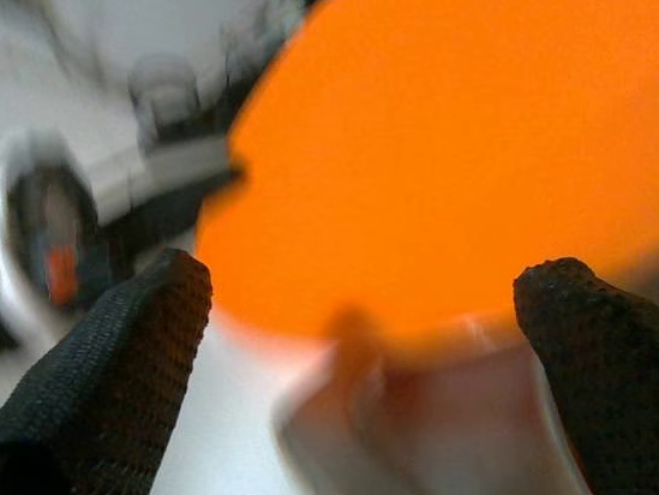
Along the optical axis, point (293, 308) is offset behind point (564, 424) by 108 mm.
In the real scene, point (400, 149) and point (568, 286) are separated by 136 mm, point to point.
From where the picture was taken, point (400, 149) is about 210 mm away.
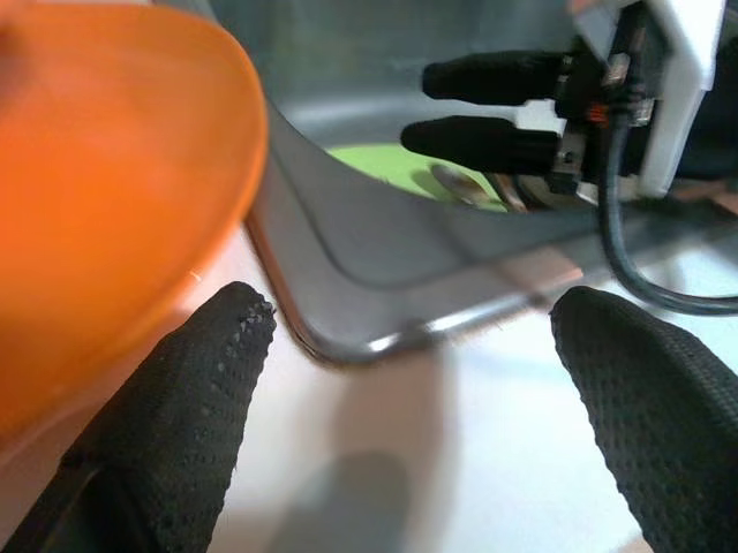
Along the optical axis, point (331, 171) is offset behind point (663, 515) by 128 mm.
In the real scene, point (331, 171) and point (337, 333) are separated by 83 mm, point to point.
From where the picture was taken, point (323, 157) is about 199 mm away.
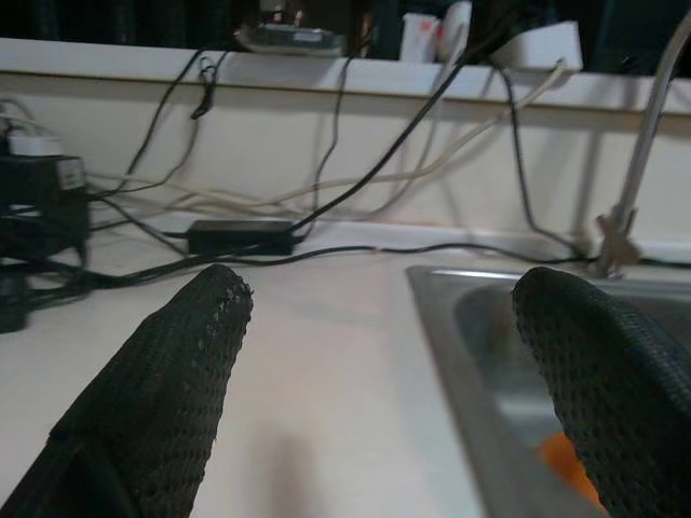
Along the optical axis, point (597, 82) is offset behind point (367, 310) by 88 mm.
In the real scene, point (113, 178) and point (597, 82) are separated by 623 mm, point to point.
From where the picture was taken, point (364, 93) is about 534 mm away.
